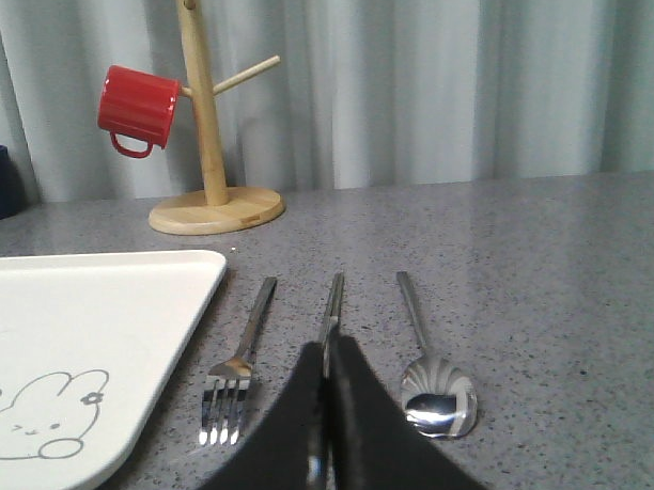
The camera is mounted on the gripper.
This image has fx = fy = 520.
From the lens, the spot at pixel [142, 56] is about 61.6 cm away.
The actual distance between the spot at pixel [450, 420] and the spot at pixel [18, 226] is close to 53.3 cm.
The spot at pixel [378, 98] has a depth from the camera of 63.7 cm.
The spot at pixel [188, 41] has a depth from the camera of 51.9 cm.
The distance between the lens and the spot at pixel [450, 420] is 25.3 cm.
